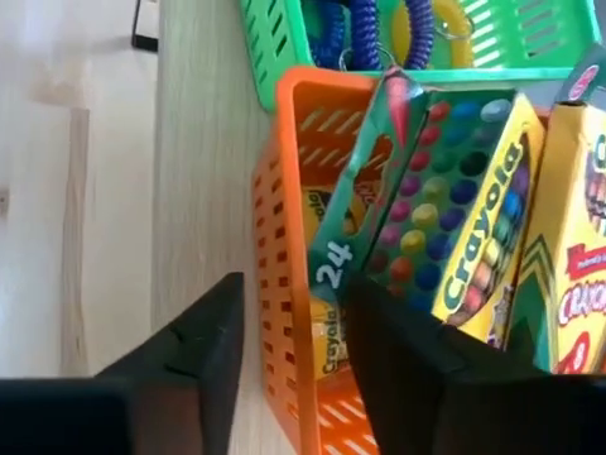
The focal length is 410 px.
Q: whats the distance to the yellow Crayola box near column 583, row 223 from the gripper fingers
A: ~8.8 centimetres.
Q: the 3d offset from hand to the yellow-and-green Crayola box near column 474, row 292 in hand frame
A: 4.6 centimetres right, then 0.1 centimetres up, then 0.1 centimetres forward.
Q: How do I reposition the tool tip sideways and up or down so it's aimed at the orange basket near column 322, row 96?
A: 0.6 centimetres right, then 5.0 centimetres up.
Q: How far should I advance the hand so its fingertips are level with the orange basket near column 322, row 96?
A: ~2.5 centimetres.
